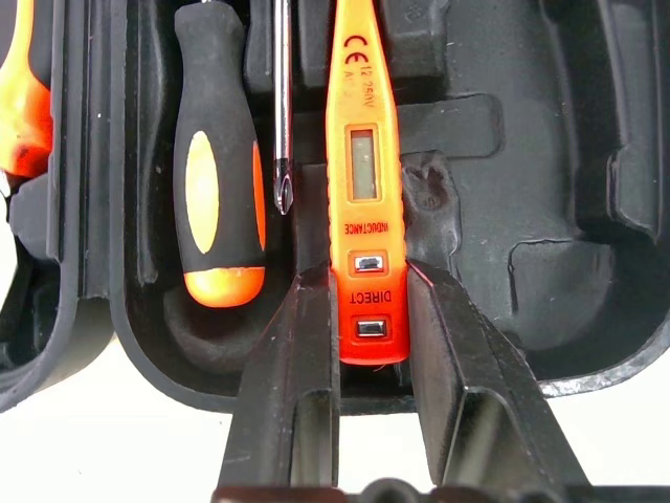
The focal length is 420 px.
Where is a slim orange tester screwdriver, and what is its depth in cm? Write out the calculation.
Position in the image: (356, 157)
Endpoints: (328, 183), (400, 180)
Size in pixels = sqrt((400 - 328)^2 + (183 - 180)^2) = 72 px
True size: about 1.7 cm
Distance from the camera = focal length * true size / size in pixels = 420 * 1.7 / 72 = 9.9 cm
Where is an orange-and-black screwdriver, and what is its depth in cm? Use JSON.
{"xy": [217, 168], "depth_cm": 10.4}
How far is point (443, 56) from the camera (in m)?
0.109
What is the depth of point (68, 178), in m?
0.106
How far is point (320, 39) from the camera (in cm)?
11.0
